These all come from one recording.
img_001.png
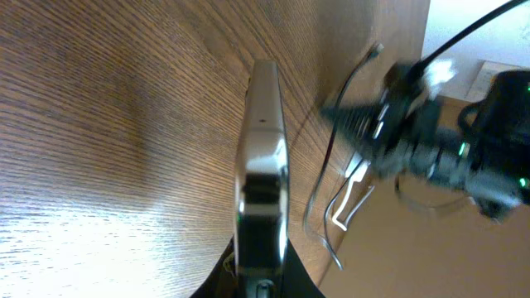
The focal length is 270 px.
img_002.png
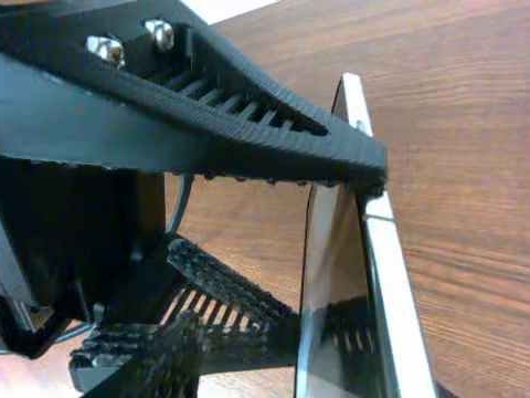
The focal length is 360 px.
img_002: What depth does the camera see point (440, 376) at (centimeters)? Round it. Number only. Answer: 21
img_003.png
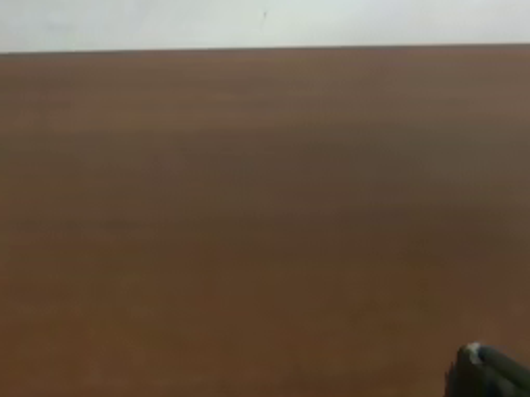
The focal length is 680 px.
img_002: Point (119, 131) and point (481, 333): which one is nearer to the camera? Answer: point (119, 131)
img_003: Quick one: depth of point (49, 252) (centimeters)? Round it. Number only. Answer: 37
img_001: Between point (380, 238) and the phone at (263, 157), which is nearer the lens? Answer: phone at (263, 157)
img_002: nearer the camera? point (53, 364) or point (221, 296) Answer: point (221, 296)
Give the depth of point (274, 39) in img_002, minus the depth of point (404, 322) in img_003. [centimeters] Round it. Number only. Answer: 19
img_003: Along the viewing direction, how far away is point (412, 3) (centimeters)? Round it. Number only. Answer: 64
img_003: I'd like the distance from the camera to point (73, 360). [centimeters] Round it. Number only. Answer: 31
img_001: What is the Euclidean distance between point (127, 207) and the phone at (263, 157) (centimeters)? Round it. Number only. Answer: 12
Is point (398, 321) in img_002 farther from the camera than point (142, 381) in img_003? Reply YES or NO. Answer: NO
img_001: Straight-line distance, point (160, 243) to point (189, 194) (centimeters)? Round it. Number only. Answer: 4
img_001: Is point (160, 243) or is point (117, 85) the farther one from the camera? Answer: point (160, 243)
